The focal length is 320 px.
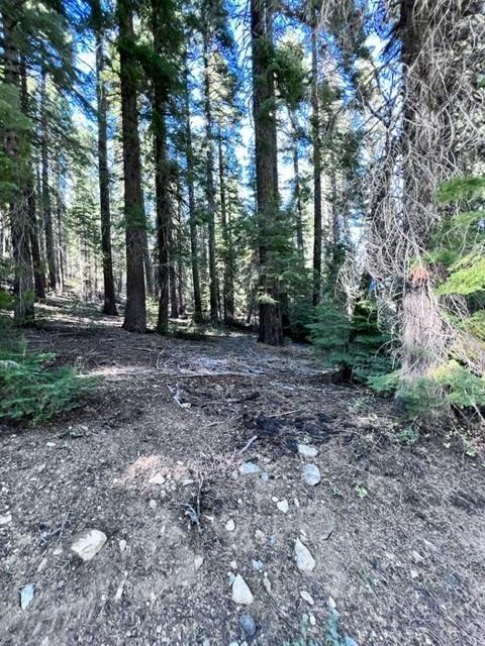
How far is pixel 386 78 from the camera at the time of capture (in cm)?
330

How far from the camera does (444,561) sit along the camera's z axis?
205 cm

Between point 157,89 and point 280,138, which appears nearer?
point 157,89

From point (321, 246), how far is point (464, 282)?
10.9 metres

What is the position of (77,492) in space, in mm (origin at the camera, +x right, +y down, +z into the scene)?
(-1083, 1109, 2117)

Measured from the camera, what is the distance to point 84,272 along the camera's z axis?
69.6 feet

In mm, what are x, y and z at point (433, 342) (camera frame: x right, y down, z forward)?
(1763, 181, 2975)

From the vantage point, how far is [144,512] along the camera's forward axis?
204 centimetres

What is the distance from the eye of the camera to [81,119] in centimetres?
778

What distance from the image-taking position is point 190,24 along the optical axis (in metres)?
7.00

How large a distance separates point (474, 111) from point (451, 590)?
11.9 ft

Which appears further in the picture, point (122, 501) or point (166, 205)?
point (166, 205)

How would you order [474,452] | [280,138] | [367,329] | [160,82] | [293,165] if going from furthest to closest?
[293,165]
[280,138]
[160,82]
[367,329]
[474,452]

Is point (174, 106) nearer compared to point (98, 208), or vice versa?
point (174, 106)

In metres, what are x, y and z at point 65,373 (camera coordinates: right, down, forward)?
(-1.61, 0.46, 2.94)

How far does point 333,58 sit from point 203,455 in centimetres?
435

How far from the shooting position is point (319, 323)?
4.47 m

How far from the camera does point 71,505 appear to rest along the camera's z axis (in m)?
2.02

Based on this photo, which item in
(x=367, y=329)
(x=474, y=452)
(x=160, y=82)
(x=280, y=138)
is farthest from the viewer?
(x=280, y=138)

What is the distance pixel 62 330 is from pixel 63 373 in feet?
13.7

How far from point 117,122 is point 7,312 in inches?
269

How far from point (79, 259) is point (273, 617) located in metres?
25.5

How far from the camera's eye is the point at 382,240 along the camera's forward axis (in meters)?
3.03
